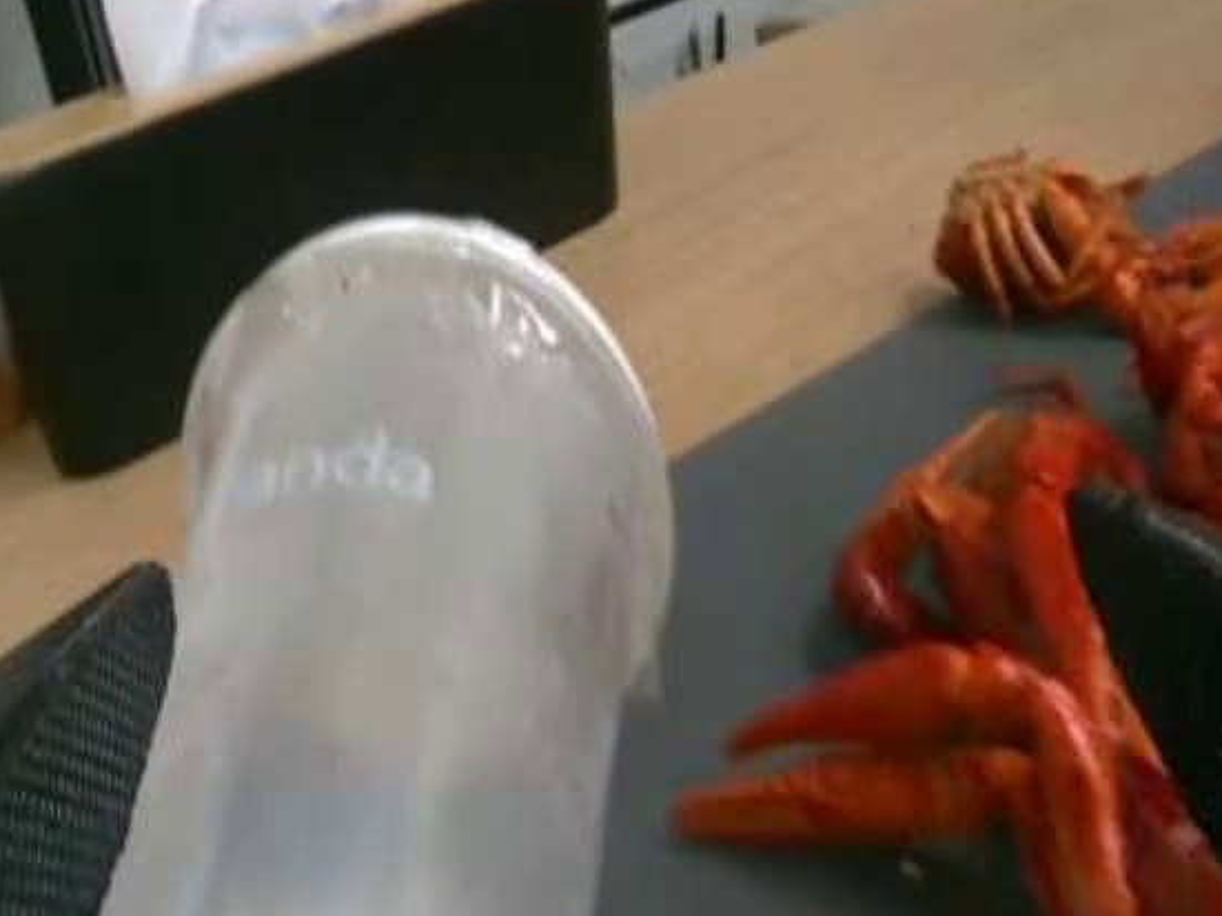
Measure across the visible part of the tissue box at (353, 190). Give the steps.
True size: about 22.2 cm
Endpoints: (4, 316), (610, 98)
Size in pixels = sqrt((610 - 4)^2 + (316 - 98)^2) = 644 px
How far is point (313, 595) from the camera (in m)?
0.140
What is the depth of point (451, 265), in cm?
16.5
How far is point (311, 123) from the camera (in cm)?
35.4
